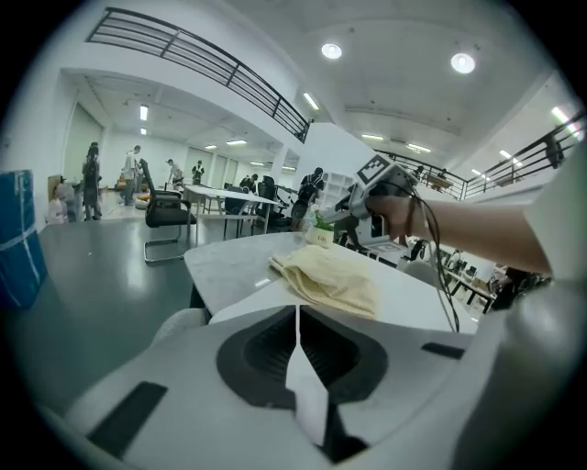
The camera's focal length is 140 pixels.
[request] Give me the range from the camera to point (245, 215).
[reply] approximately 2.09 m
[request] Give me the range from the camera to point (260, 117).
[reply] approximately 2.79 m
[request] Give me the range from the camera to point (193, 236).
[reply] approximately 1.89 m
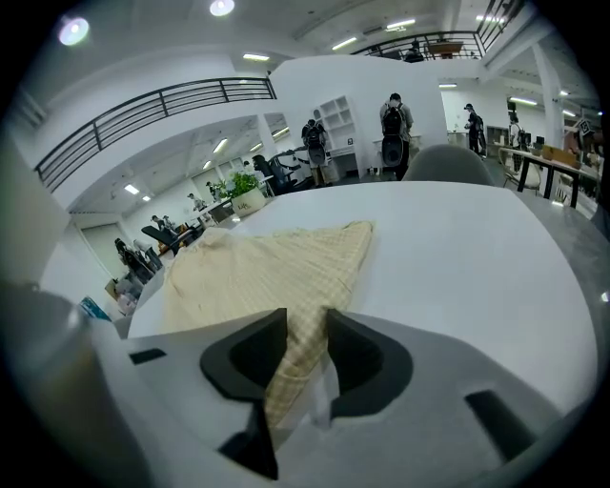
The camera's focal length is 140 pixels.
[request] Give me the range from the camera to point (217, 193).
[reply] approximately 0.47 m
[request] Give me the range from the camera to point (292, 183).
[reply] approximately 2.79 m
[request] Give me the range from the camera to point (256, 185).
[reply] approximately 0.50 m
